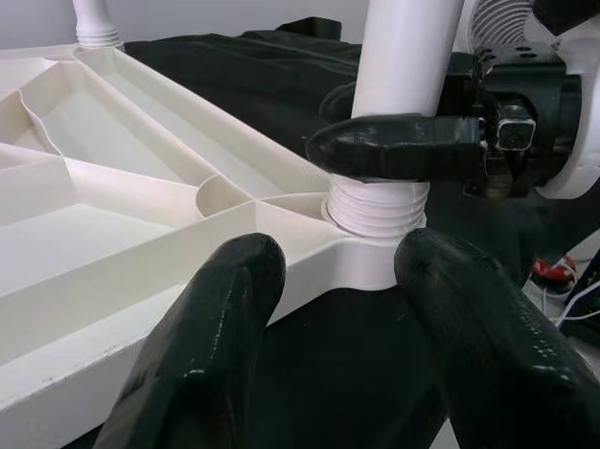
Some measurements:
### Is point (565, 95) nearer the camera than point (430, 325) is?
No

### Compute the depth of point (387, 211) in camera coordinates. Measure in cm. Round it.
Somewhere near 18cm.

### From this vantage point, how far off is point (420, 214)? Measure in cm. Round it.
That's 19cm.

### Is point (203, 310) nearer the camera than point (237, 33) is?
Yes

### What's the camera's distance to point (449, 143)? Measure in cm. Round it.
The camera is 15cm from point (449, 143).

